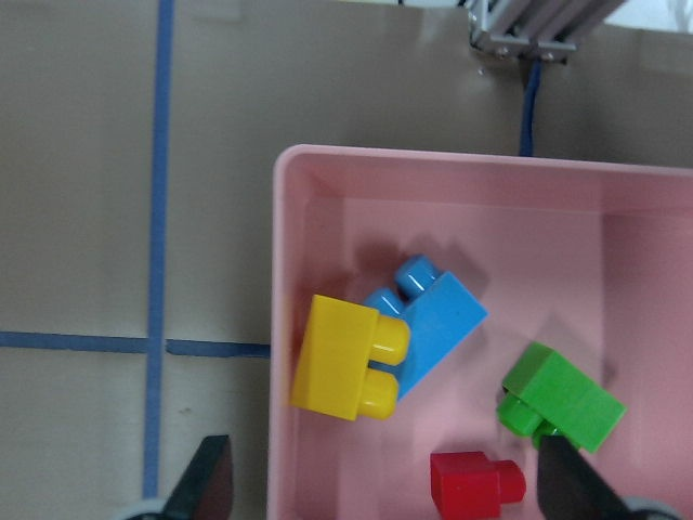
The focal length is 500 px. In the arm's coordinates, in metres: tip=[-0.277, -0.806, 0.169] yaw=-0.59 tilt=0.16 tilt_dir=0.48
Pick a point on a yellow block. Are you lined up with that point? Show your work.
Yellow block: at (348, 335)
Spot straight below the gripper: (357, 372)
Gap right in the picture ≈ -0.005 m
Gap up in the picture ≈ 0.021 m
Picture right, in the arm's axes = (cos(yaw), sin(yaw)) = (cos(-0.59), sin(-0.59)) = (0.831, -0.556)
Picture up, in the arm's axes = (-sin(yaw), cos(yaw)) = (0.556, 0.831)
Move = gap right * picture right + gap up * picture up = -0.005 * (0.831, -0.556) + 0.021 * (0.556, 0.831) = (0.008, 0.020) m
Target = tip + move = (-0.277, -0.806) + (0.008, 0.020) = (-0.269, -0.786) m
Distance to move = sqrt(0.008^2 + 0.020^2) = 0.022 m
Lined up (within 0.02 m)? 0.022 >= 0.02, so no
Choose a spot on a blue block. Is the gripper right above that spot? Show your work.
Blue block: at (439, 309)
Spot straight below the gripper: (357, 372)
Gap right in the picture ≈ 0.053 m
Gap up in the picture ≈ 0.032 m
Picture right, in the arm's axes = (cos(yaw), sin(yaw)) = (cos(-0.59), sin(-0.59)) = (0.831, -0.556)
Picture up, in the arm's axes = (-sin(yaw), cos(yaw)) = (0.556, 0.831)
Move = gap right * picture right + gap up * picture up = 0.053 * (0.831, -0.556) + 0.032 * (0.556, 0.831) = (0.062, -0.003) m
Target = tip + move = (-0.277, -0.806) + (0.062, -0.003) = (-0.215, -0.809) m
Distance to move = sqrt(0.062^2 + (-0.003)^2) = 0.062 m
Lined up (within 0.02 m)? 0.062 >= 0.02, so no
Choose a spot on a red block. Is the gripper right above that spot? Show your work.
Red block: at (470, 484)
Spot straight below the gripper: (357, 372)
Gap right in the picture ≈ 0.072 m
Gap up in the picture ≈ -0.078 m
Picture right, in the arm's axes = (cos(yaw), sin(yaw)) = (cos(-0.59), sin(-0.59)) = (0.831, -0.556)
Picture up, in the arm's axes = (-sin(yaw), cos(yaw)) = (0.556, 0.831)
Move = gap right * picture right + gap up * picture up = 0.072 * (0.831, -0.556) + (-0.078) * (0.556, 0.831) = (0.016, -0.105) m
Target = tip + move = (-0.277, -0.806) + (0.016, -0.105) = (-0.261, -0.911) m
Distance to move = sqrt(0.016^2 + (-0.105)^2) = 0.106 m
Lined up (within 0.02 m)? 0.106 >= 0.02, so no
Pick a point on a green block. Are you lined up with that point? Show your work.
Green block: at (552, 398)
Spot straight below the gripper: (357, 372)
Gap right in the picture ≈ 0.123 m
Gap up in the picture ≈ -0.024 m
Picture right, in the arm's axes = (cos(yaw), sin(yaw)) = (cos(-0.59), sin(-0.59)) = (0.831, -0.556)
Picture up, in the arm's axes = (-sin(yaw), cos(yaw)) = (0.556, 0.831)
Move = gap right * picture right + gap up * picture up = 0.123 * (0.831, -0.556) + (-0.024) * (0.556, 0.831) = (0.089, -0.088) m
Target = tip + move = (-0.277, -0.806) + (0.089, -0.088) = (-0.188, -0.894) m
Distance to move = sqrt(0.089^2 + (-0.088)^2) = 0.125 m
Lined up (within 0.02 m)? 0.125 >= 0.02, so no
